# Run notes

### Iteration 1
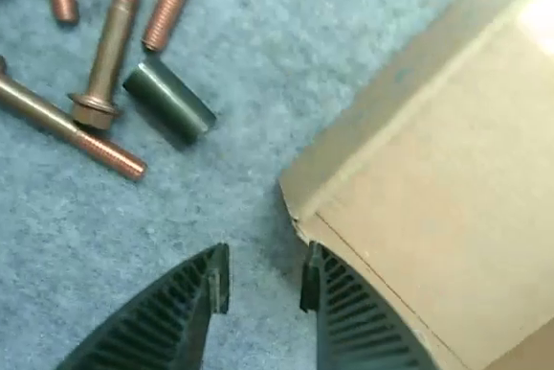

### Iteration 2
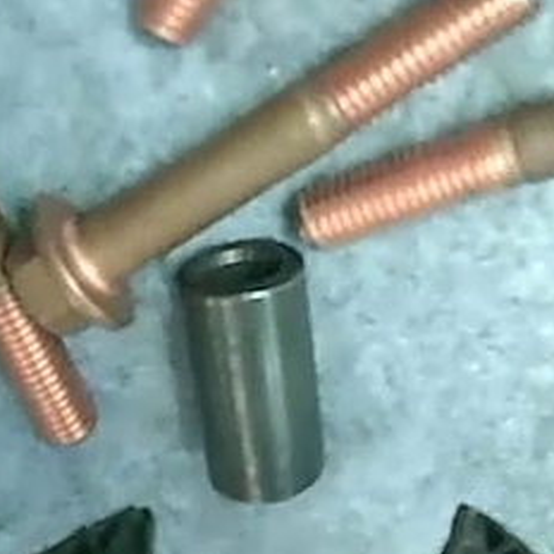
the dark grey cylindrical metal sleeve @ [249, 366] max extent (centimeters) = 3.7

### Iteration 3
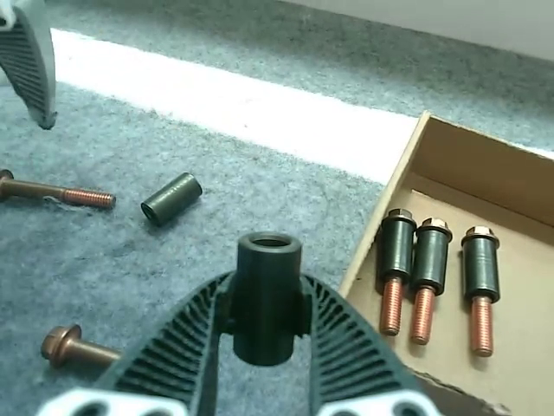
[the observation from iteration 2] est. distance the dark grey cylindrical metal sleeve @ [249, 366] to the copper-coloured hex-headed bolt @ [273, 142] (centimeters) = 3.0
